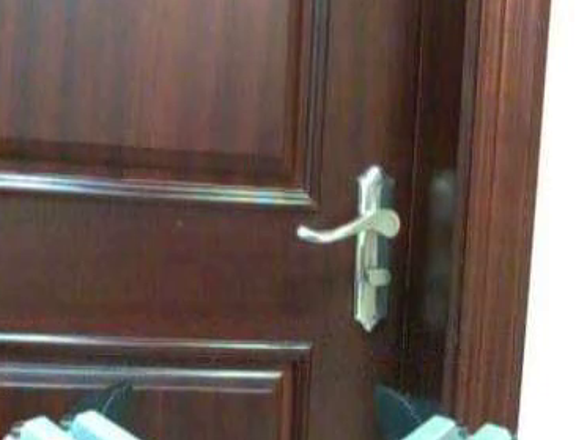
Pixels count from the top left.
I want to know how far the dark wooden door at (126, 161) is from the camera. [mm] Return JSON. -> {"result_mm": 607}
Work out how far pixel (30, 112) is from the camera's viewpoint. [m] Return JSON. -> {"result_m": 0.58}
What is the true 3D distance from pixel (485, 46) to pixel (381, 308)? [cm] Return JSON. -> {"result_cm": 26}
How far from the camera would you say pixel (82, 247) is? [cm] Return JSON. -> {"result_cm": 60}
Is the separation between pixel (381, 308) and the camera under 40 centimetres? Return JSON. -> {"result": false}
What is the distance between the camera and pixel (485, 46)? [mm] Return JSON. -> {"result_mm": 562}
